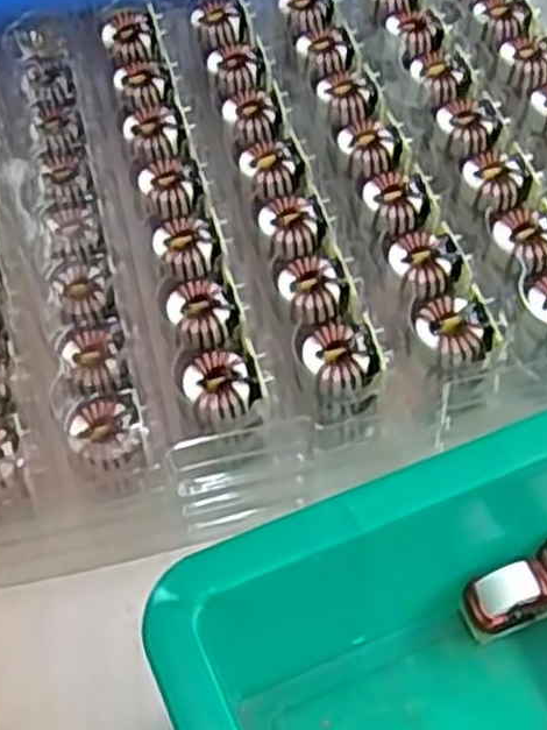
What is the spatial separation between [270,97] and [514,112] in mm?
101

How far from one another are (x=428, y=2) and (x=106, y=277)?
0.209 metres

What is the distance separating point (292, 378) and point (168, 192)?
9.8 cm

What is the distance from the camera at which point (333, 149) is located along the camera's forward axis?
1.222 feet

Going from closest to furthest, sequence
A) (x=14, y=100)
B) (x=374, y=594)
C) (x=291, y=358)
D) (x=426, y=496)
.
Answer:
(x=426, y=496) → (x=374, y=594) → (x=291, y=358) → (x=14, y=100)

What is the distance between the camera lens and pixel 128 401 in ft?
1.055

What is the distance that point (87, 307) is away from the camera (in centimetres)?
34.7

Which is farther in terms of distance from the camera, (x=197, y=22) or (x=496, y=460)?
(x=197, y=22)

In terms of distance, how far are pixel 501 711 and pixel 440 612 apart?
0.034 metres

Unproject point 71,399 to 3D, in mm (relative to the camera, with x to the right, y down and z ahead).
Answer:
(-69, 12, 321)

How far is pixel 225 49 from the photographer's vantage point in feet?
1.349

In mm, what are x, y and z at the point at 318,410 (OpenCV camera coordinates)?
(15, 15, 311)

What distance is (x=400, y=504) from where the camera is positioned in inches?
9.55

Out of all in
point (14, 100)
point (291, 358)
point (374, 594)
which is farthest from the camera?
point (14, 100)

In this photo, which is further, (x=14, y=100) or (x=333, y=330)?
(x=14, y=100)

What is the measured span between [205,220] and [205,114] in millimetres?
63

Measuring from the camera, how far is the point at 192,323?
32.4 centimetres

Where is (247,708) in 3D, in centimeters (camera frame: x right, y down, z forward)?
(-0.8, 10.5, 28.7)

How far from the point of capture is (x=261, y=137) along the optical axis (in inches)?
14.90

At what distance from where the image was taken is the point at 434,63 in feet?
1.316

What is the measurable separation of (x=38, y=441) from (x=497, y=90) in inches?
9.28

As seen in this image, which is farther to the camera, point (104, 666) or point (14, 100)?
point (14, 100)

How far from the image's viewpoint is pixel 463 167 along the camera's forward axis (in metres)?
0.363
